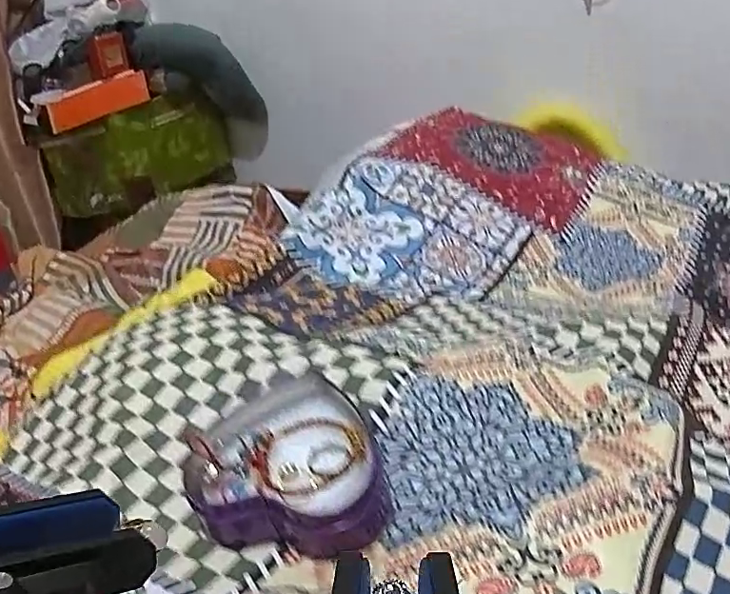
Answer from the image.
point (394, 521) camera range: 27.4 centimeters
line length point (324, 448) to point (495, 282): 31.9 centimeters
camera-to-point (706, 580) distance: 21.0 centimeters
